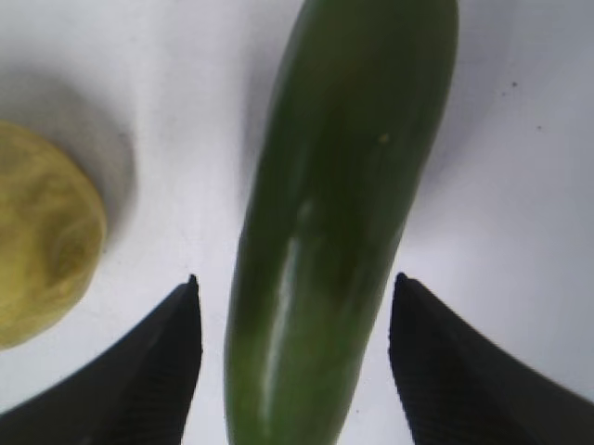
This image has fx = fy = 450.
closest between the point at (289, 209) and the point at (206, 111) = The point at (289, 209).
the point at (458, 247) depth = 15.5 centimeters.
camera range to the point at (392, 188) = 11.7 centimeters.
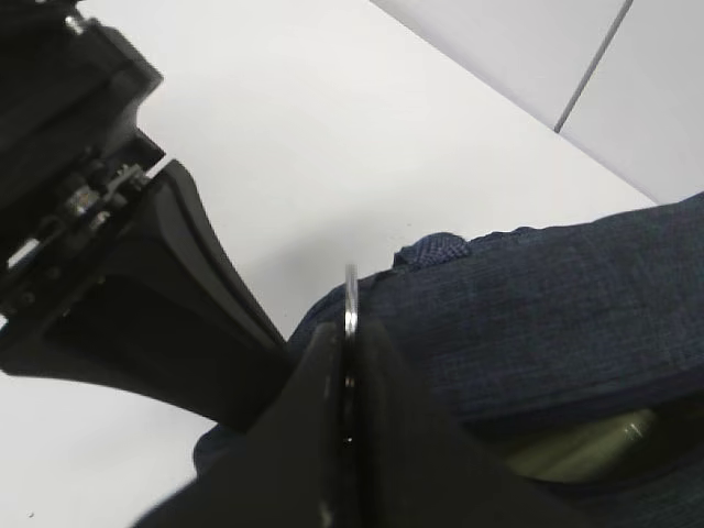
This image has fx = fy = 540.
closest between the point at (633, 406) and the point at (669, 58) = The point at (633, 406).
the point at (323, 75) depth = 55.0 centimeters.
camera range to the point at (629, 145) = 49.2 centimeters.
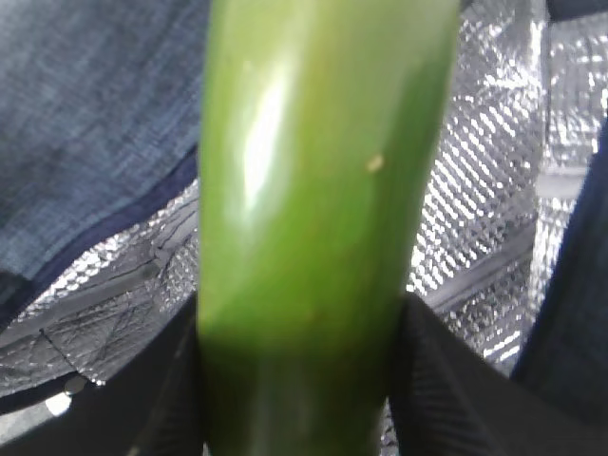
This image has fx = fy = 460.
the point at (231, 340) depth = 8.5 centimeters.
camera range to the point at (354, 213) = 7.6 centimeters.
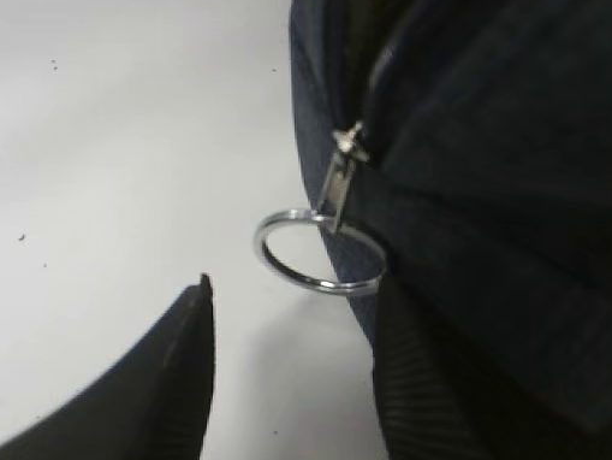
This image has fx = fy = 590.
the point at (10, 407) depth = 16.2 centimeters.
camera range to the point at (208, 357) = 11.4 centimeters.
